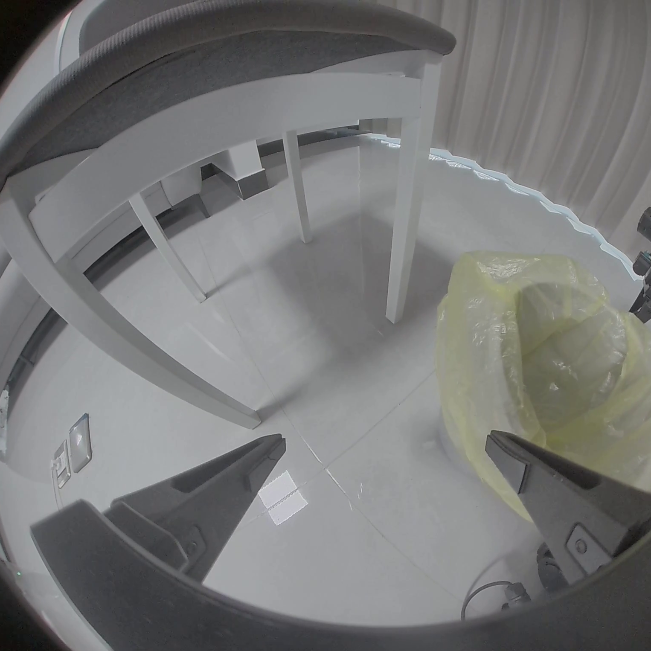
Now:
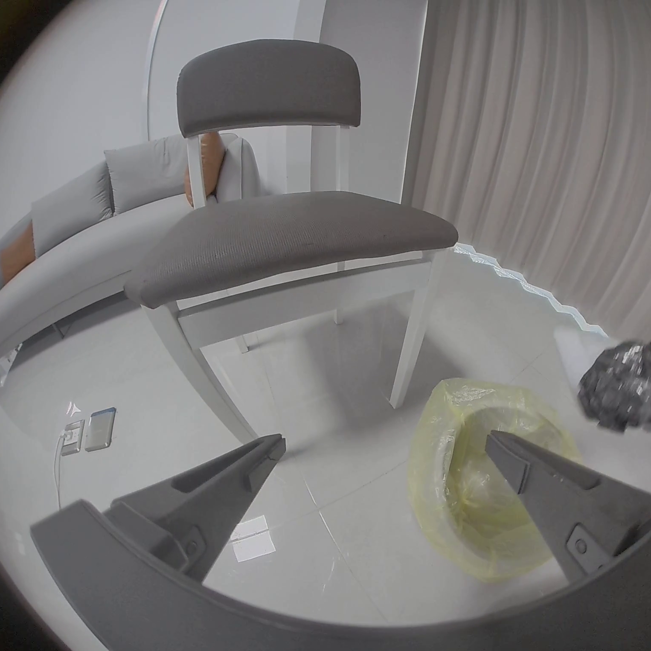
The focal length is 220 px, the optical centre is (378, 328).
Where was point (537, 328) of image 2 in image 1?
[534, 226]
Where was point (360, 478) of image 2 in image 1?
[369, 417]
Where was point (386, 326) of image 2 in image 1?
[365, 235]
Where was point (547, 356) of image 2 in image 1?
[551, 252]
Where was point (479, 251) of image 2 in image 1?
[455, 154]
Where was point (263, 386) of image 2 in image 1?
[229, 333]
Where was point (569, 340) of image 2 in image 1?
[565, 242]
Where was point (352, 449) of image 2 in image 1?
[351, 383]
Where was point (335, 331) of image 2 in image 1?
[305, 251]
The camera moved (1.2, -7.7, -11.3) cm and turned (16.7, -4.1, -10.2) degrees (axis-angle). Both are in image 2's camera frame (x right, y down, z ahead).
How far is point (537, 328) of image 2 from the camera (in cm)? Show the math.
In image 1: (534, 226)
Lens distortion: too large to triangulate
Depth by eye: about 89.2 cm
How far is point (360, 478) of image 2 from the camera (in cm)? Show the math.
In image 1: (369, 417)
Lens distortion: too large to triangulate
Depth by eye: about 40.9 cm
